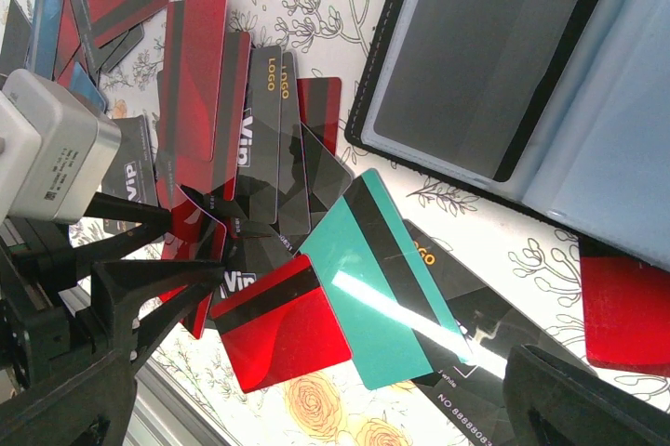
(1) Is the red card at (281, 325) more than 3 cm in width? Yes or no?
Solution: yes
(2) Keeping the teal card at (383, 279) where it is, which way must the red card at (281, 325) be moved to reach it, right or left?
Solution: right
